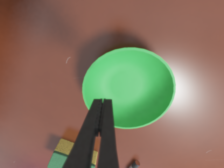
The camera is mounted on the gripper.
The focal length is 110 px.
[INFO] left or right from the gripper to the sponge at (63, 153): left
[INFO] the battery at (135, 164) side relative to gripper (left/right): right
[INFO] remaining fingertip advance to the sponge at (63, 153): 49 mm
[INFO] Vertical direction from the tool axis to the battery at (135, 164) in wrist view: down
